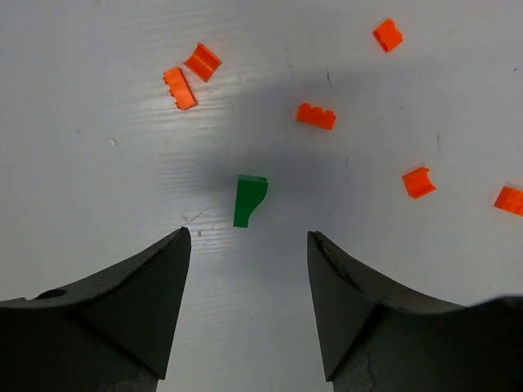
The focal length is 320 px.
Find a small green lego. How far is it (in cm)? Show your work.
Pixel: (251, 191)
Edge pixels: (248, 224), (253, 176)
Apparent size = √((253 - 248)² + (224 - 176)²) = 48 px
Actual size ≈ 3.1 cm
Depth = focal length · actual size / apparent size = 320 · 3.1 / 48 = 20.7 cm
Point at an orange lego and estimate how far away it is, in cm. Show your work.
Pixel: (204, 61)
Edge pixels: (193, 54), (214, 71)
Apparent size = √((214 - 193)² + (71 - 54)²) = 27 px
Actual size ≈ 1.5 cm
Depth = focal length · actual size / apparent size = 320 · 1.5 / 27 = 17.8 cm
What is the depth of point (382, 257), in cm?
23.6
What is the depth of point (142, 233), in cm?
22.2
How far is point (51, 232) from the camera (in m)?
0.219
